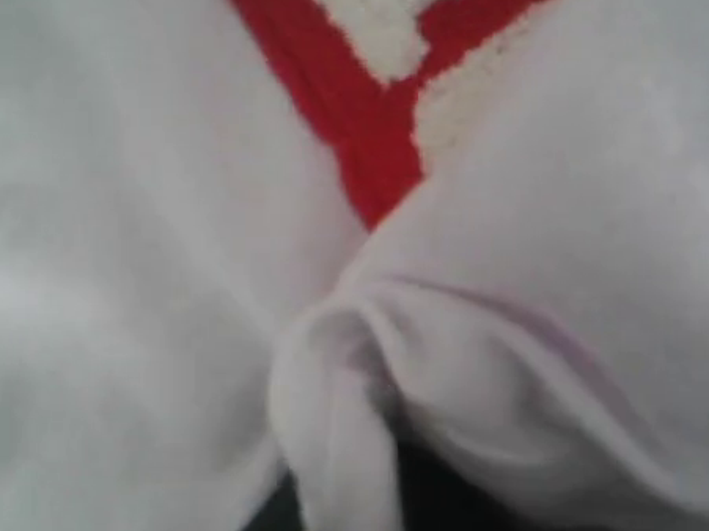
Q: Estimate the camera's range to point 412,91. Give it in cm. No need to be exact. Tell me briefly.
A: In this image, the depth of point 412,91 is roughly 12 cm.
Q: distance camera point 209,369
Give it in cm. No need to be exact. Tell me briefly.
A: The camera is separated from point 209,369 by 13 cm.
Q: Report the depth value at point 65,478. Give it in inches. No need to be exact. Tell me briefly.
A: The estimated depth of point 65,478 from the camera is 5 in.
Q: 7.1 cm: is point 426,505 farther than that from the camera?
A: yes
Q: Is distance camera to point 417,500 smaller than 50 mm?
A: no
